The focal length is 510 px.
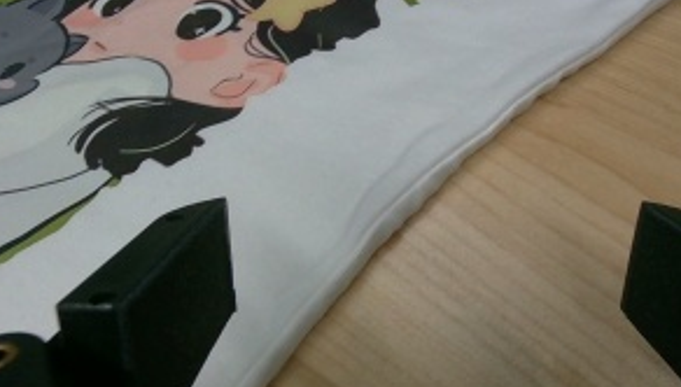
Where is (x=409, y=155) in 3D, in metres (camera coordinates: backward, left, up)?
(-0.150, -0.021, 0.011)

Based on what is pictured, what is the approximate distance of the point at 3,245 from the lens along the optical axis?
0.491ft

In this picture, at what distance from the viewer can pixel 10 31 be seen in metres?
0.215

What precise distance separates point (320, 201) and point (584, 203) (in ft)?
0.246

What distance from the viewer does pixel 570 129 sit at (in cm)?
15.6

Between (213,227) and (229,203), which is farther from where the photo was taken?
(229,203)

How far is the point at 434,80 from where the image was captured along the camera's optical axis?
0.558ft

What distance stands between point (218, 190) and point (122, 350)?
0.091 meters

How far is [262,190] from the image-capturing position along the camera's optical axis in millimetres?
151

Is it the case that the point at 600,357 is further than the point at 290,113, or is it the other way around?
the point at 290,113

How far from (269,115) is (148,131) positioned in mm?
40

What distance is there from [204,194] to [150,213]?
0.016m

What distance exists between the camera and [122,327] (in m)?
0.064

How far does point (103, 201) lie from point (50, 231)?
1.6 cm

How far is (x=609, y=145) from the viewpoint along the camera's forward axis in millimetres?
150

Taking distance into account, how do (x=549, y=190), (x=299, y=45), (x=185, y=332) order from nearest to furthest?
(x=185, y=332) < (x=549, y=190) < (x=299, y=45)

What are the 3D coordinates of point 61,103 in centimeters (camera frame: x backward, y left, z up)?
(-18.5, 9.7, 3.1)

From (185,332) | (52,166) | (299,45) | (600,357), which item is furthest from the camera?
(299,45)

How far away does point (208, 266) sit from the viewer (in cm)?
8.8

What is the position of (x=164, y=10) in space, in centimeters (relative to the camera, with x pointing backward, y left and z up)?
(-21.3, 7.2, 7.5)

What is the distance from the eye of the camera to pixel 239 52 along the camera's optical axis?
7.55 inches

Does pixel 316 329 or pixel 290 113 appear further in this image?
pixel 290 113

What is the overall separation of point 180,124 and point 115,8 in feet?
0.270
